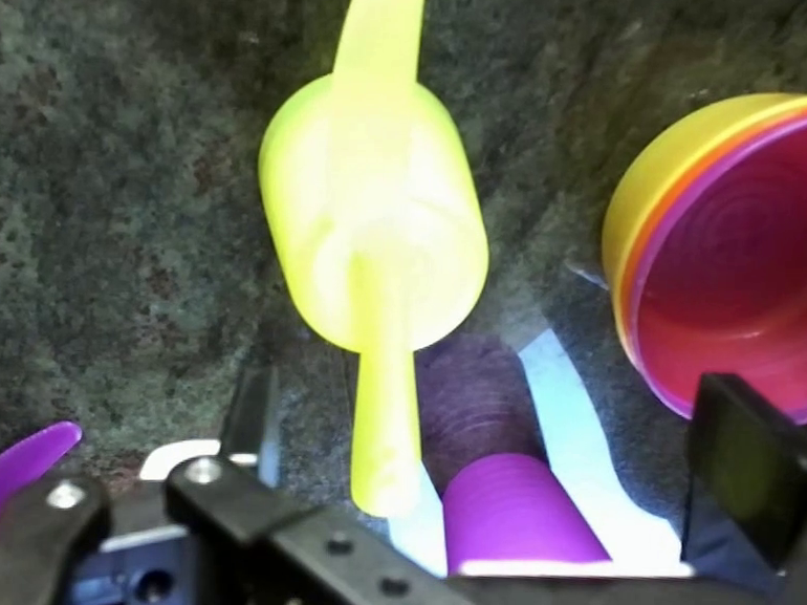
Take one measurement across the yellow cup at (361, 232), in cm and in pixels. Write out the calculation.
Actual size ≈ 6.0 cm
Edges: (275, 248), (480, 210)
Size in pixels = √((480 − 275)² + (248 − 210)²) = 208 px
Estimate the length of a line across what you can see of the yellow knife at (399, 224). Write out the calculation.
Actual size ≈ 6.0 cm
Edges: (275, 247), (480, 210)
Size in pixels = √((480 − 275)² + (247 − 210)²) = 208 px
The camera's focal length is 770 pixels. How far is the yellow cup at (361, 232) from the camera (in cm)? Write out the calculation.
Distance from the camera = focal length × actual size / size in pixels = 770 × 6.0 / 208 = 22.2 cm
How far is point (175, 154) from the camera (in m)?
0.276
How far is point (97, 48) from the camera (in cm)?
25.6
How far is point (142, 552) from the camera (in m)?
0.111
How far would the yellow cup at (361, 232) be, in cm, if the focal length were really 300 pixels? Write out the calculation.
Distance from the camera = focal length × actual size / size in pixels = 300 × 6.0 / 208 = 8.7 cm
